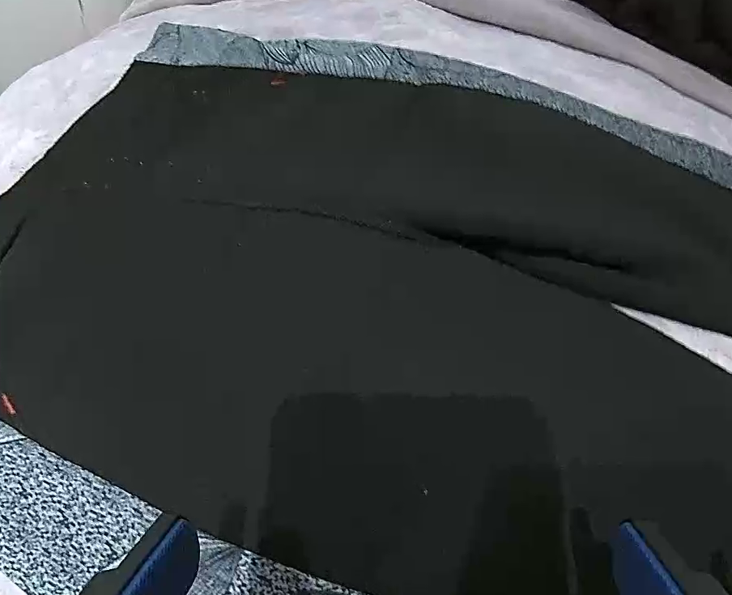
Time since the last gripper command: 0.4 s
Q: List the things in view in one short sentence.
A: There are black trousers or a similar black garment, patterned blue-grey fabric, pale bedding and two blue-and-black gripper fingertips.
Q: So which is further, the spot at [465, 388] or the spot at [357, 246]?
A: the spot at [357, 246]
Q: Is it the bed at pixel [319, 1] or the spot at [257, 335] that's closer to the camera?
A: the spot at [257, 335]
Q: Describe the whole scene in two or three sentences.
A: A large black piece of clothing, which looks like a pair of trousers, is spread out over pale bedding and patterned blue-grey fabric. It has a few small red marks near its edges and some pale specks of lint. The tips of a blue-and-black gripper reach in from the bottom of the picture.
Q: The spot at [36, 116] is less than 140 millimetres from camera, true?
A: nope
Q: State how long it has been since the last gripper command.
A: 0.4 seconds
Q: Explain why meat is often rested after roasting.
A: Resting lets the juices settle back through the meat, so fewer run out when it is carved.
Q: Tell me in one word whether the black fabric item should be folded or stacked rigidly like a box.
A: Folded
